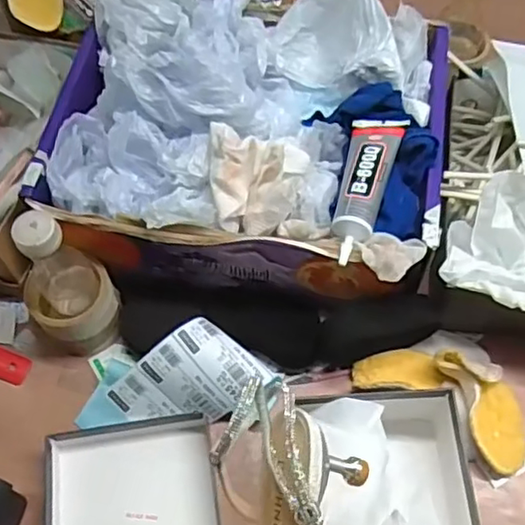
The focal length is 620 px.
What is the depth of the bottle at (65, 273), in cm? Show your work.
Edge pixels: (11, 231), (117, 338)
Actual size ≈ 15.2 cm
Apparent size = √((117 − 11)² + (338 − 231)²) = 151 px
Depth = focal length × actual size ÷ apparent size = 620 × 15.2 ÷ 151 = 62.4 cm
